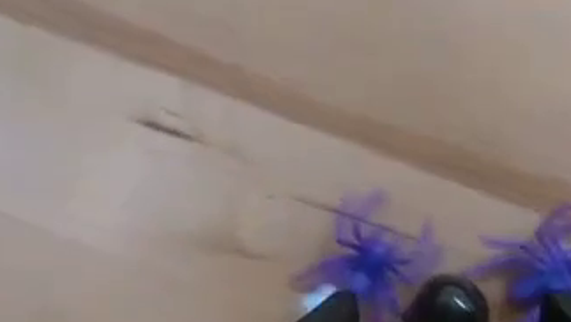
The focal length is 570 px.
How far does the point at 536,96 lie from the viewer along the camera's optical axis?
0.120 meters

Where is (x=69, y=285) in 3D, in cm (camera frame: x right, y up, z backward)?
(-4.9, -2.9, -14.4)

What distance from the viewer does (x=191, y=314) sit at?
5.36 inches

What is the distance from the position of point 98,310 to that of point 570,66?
121mm

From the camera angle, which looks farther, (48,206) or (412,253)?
(48,206)

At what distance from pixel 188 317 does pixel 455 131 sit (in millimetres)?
74

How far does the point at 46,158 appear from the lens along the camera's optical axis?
0.147 m

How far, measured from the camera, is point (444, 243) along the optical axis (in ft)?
0.402

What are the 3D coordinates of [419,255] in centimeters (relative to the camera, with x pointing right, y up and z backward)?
(3.0, -2.1, -12.3)

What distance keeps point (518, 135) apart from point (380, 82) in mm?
33

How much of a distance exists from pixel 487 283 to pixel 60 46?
0.112m

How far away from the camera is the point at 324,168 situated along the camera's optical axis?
0.131 metres

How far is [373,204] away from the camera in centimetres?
12.7

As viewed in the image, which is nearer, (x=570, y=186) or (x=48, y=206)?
(x=570, y=186)

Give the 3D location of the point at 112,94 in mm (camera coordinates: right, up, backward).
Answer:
(-39, 15, -145)

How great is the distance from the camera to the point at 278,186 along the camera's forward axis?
0.437 feet

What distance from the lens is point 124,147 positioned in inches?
5.63

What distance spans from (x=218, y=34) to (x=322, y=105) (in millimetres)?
29

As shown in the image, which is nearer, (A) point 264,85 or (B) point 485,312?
(B) point 485,312

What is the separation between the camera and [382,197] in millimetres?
127

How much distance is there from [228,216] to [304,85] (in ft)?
0.113
